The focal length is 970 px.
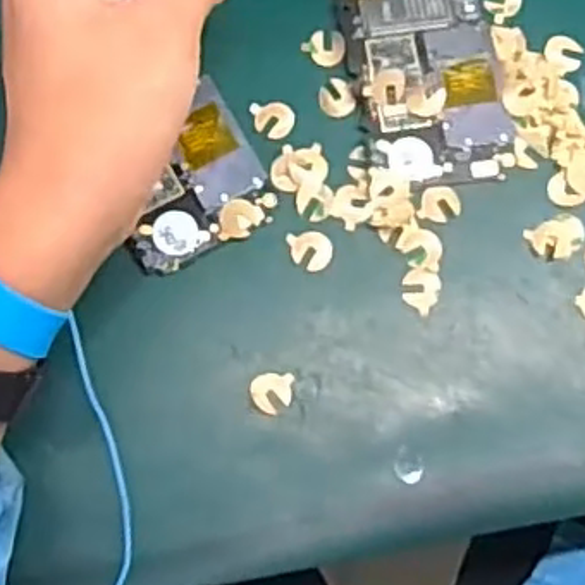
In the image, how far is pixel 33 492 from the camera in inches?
15.38

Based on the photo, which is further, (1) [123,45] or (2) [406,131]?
(2) [406,131]

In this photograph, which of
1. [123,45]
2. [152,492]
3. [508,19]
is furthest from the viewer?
[508,19]

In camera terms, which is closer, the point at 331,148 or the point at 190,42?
the point at 190,42

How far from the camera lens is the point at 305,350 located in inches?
16.44

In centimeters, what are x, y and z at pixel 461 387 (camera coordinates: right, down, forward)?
(7.2, 4.1, 42.0)

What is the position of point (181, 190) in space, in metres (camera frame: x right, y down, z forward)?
(-0.049, -0.045, 0.423)

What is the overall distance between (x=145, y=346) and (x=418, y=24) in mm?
192

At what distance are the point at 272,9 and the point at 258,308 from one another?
5.56 inches

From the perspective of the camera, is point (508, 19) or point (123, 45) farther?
point (508, 19)

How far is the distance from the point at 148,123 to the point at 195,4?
1.73 inches

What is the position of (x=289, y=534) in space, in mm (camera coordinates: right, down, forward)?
(-1, 100, 406)

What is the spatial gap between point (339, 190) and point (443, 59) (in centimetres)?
7.7

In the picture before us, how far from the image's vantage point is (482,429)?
1.368 ft

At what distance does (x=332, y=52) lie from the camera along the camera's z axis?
0.445 metres

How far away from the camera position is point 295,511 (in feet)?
1.336

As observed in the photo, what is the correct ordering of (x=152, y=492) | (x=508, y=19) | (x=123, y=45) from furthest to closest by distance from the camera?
1. (x=508, y=19)
2. (x=152, y=492)
3. (x=123, y=45)

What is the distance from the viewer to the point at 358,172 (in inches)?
17.06

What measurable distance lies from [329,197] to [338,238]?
0.063 feet

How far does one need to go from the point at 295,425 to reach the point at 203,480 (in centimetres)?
4.5

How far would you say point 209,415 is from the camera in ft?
1.350

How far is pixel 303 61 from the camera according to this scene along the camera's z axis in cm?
44.4

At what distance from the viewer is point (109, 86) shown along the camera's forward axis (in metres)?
0.310
